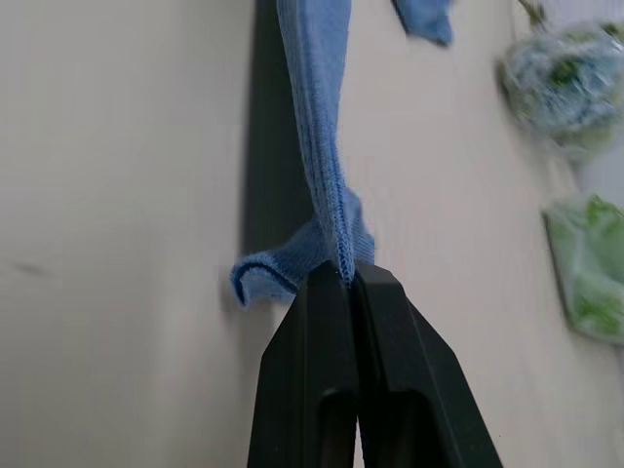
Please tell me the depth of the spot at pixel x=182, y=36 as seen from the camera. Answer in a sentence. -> The camera is separated from the spot at pixel x=182, y=36 by 13.5 cm.
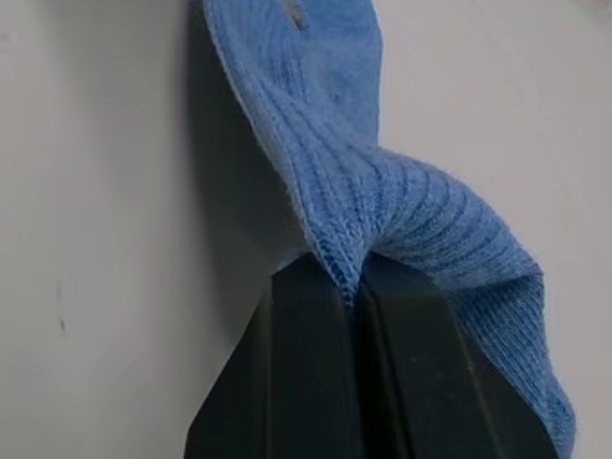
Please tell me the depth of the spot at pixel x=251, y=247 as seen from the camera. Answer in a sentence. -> The camera is separated from the spot at pixel x=251, y=247 by 16.9 cm.
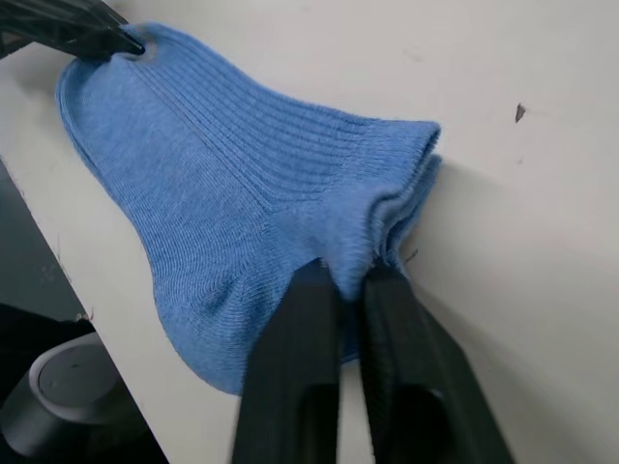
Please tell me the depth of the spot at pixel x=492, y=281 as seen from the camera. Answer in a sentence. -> The camera is separated from the spot at pixel x=492, y=281 by 10.7 cm.
